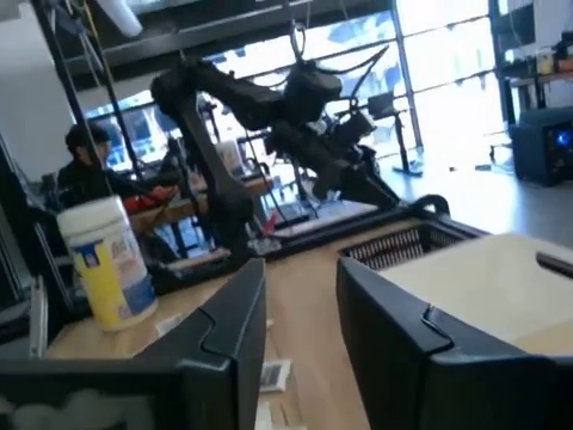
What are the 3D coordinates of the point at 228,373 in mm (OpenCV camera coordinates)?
(-8, 23, 56)

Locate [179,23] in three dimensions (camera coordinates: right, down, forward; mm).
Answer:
(-1158, -2074, 4136)

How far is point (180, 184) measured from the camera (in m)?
1.861

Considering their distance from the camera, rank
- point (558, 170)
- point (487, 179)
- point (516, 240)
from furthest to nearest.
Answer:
1. point (487, 179)
2. point (558, 170)
3. point (516, 240)

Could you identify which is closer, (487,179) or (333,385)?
(333,385)

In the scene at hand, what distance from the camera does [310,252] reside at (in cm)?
77.4

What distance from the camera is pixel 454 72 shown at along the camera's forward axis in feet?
14.366

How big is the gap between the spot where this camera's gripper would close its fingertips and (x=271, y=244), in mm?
698

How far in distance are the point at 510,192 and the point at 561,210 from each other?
2.030 ft

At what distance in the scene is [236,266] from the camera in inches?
30.55

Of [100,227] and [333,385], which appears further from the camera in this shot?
[100,227]

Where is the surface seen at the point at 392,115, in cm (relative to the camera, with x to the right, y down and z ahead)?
(118.9, -112.5, 442.6)

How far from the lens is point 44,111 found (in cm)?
326.8

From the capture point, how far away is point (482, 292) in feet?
1.496

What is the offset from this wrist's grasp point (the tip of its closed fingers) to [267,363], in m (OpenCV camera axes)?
(-0.029, 0.157, 0.348)

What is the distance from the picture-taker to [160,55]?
13.655 ft

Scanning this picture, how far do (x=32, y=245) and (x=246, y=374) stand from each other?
0.776 metres

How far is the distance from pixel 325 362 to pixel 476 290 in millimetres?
193

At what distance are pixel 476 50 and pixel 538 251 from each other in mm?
4659

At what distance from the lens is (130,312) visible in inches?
25.24

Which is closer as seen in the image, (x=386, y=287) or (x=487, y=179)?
(x=386, y=287)

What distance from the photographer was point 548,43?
3489 millimetres

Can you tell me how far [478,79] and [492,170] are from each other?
1.070 meters

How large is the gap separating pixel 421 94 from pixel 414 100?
0.097 meters

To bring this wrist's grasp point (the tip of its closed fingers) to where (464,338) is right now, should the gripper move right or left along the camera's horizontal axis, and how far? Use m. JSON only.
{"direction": "right", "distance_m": 0.023}

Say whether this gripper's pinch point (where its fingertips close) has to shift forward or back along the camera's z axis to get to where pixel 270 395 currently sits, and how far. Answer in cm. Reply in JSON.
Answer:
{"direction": "forward", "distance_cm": 29.7}

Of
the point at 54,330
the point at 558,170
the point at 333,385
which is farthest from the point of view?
the point at 558,170
